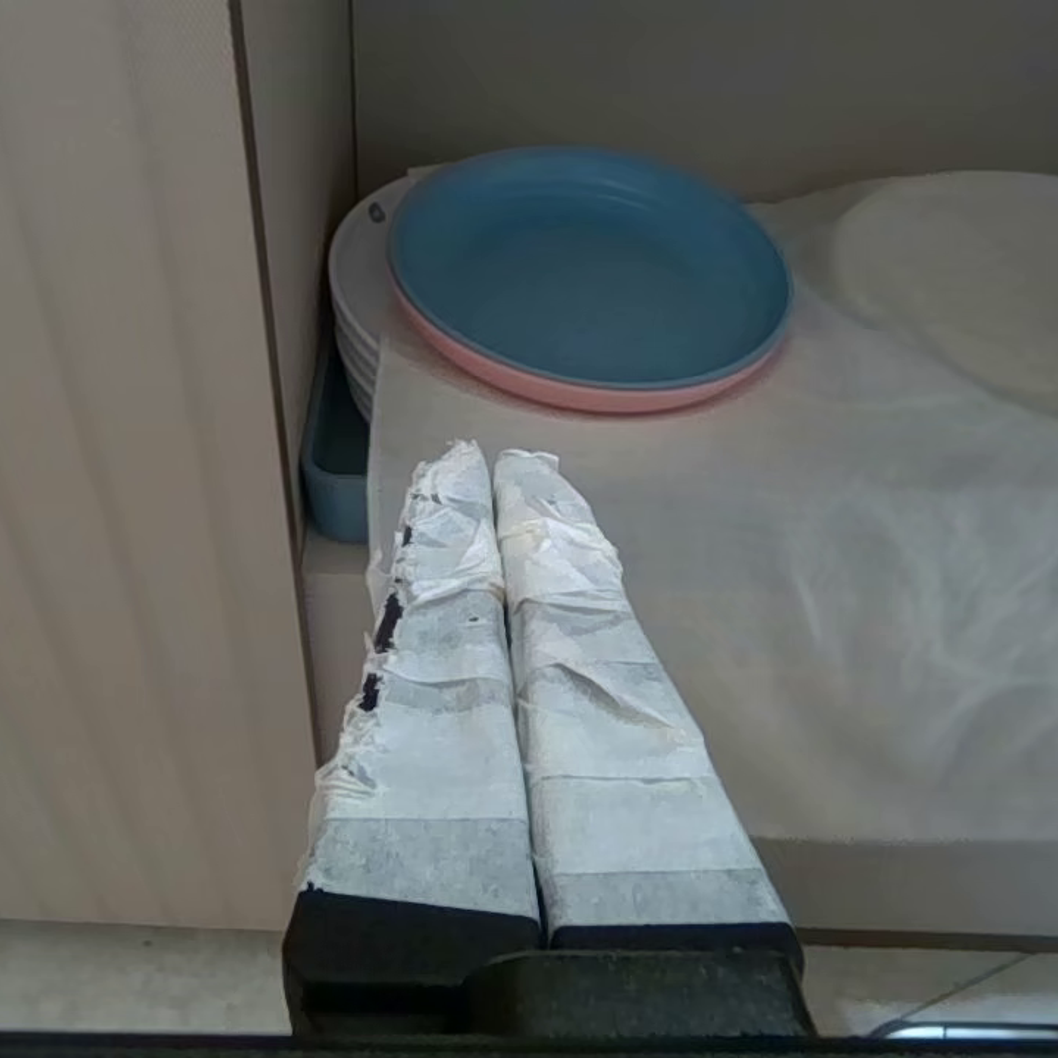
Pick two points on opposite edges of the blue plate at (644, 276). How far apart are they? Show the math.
Real size: about 18.8 cm
Edges: (389, 234), (789, 301)
Apparent size = sqrt((789 - 389)^2 + (301 - 234)^2) = 406 px
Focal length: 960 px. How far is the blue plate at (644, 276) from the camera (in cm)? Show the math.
Distance from the camera = focal length * real size / apparent size = 960 * 18.8 / 406 = 44.5 cm
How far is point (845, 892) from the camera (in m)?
0.64
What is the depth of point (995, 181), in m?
0.55
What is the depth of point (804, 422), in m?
0.41
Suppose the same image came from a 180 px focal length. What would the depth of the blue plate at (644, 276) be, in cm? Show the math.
Distance from the camera = focal length * real size / apparent size = 180 * 18.8 / 406 = 8.3 cm
